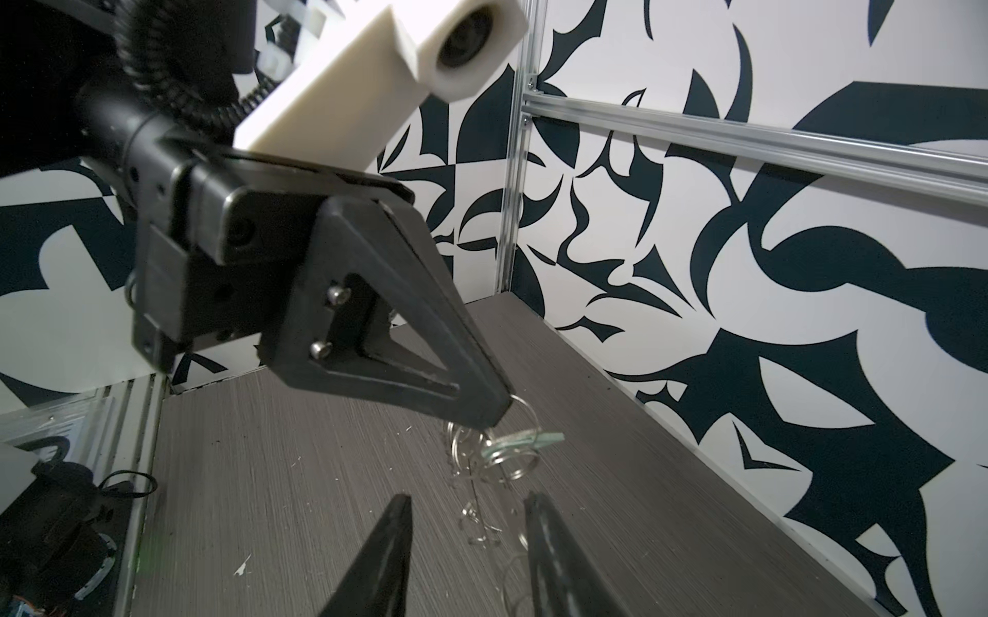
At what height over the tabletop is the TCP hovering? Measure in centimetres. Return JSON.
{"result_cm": 36.5}

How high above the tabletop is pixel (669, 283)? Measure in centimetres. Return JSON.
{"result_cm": 19.6}

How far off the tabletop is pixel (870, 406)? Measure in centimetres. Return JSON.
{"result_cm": 18.0}

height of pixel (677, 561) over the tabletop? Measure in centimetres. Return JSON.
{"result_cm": 0.0}

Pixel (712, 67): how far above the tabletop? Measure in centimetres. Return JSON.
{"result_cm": 46.6}

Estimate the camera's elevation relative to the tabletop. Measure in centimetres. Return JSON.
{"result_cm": 46.0}

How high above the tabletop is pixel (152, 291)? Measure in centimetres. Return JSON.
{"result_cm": 40.7}

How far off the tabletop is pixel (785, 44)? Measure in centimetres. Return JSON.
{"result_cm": 48.7}

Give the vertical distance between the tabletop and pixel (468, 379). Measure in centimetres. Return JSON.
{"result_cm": 38.0}

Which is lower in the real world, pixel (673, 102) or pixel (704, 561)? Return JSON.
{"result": "pixel (704, 561)"}

